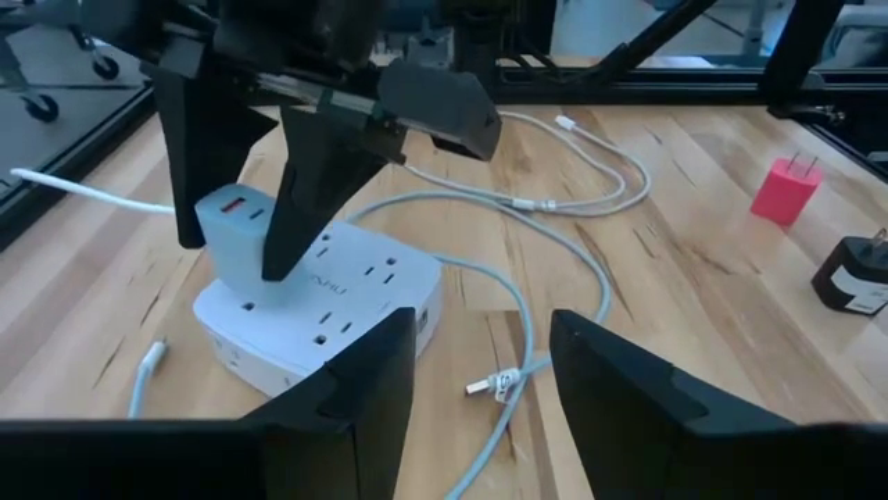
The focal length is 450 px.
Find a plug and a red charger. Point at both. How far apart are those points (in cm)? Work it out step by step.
Plug: at (849, 282), depth: about 28.0 cm
Red charger: at (794, 178), depth: about 34.9 cm
Offset across the image: about 7.9 cm
Depth offset = 34.9 - 28.0 = 6.9 cm
Total distance = sqrt(offset across the image^2 + depth offset^2) = sqrt(7.9^2 + 6.9^2) = 10.5 cm
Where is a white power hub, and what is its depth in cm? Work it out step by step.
Location: (362, 277)
Edge pixels: (211, 336), (441, 270)
Span in pixels = sqrt((441 - 211)^2 + (336 - 270)^2) = 239 px
Physical span: about 11.9 cm
Distance = focal length * physical span / span in pixels = 450 * 11.9 / 239 = 22.4 cm
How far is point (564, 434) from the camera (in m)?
0.22
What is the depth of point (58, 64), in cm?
256.9
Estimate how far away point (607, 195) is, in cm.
39.4
